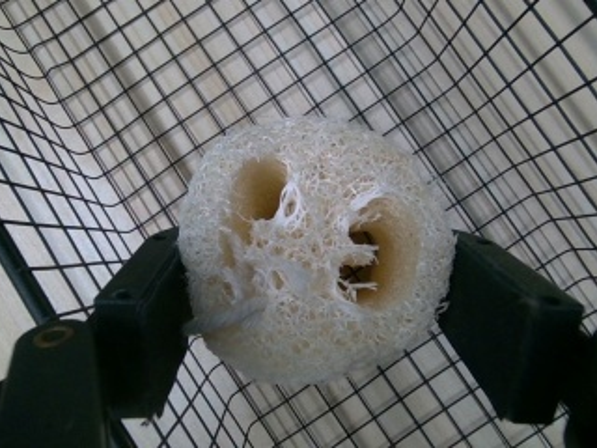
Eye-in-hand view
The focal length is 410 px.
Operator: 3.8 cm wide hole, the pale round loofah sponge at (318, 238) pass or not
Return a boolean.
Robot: false
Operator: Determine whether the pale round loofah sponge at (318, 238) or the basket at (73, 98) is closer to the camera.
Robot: the pale round loofah sponge
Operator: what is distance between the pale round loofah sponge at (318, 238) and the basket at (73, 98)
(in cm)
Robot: 15.1 cm
